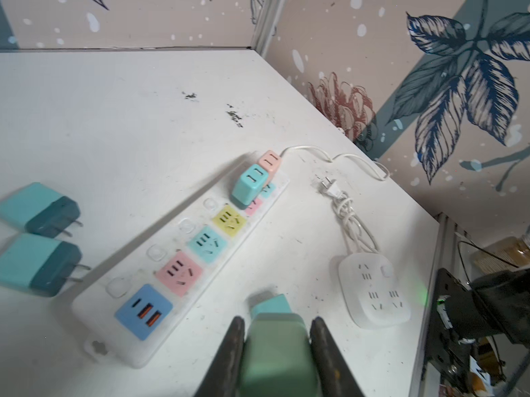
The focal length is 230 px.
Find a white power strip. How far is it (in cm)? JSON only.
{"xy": [137, 302], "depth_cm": 20.5}
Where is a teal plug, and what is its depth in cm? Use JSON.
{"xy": [33, 267], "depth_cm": 19.2}
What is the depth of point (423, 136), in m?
0.573
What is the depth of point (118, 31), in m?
0.454
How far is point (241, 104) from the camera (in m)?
0.508
